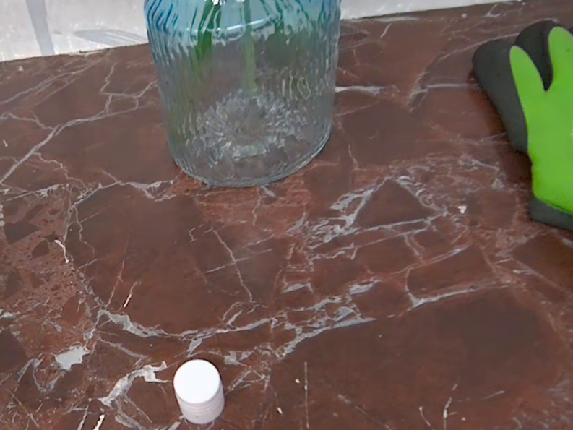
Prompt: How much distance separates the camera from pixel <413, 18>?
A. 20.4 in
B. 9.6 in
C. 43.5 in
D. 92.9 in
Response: A. 20.4 in

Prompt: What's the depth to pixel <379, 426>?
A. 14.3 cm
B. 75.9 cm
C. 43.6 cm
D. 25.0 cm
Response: D. 25.0 cm

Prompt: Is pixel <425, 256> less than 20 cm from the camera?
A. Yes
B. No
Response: B. No

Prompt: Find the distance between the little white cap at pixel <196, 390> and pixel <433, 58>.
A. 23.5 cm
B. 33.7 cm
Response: B. 33.7 cm

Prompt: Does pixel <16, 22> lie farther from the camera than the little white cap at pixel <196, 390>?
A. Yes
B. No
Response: A. Yes

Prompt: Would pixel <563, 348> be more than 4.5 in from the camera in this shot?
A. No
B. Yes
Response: B. Yes

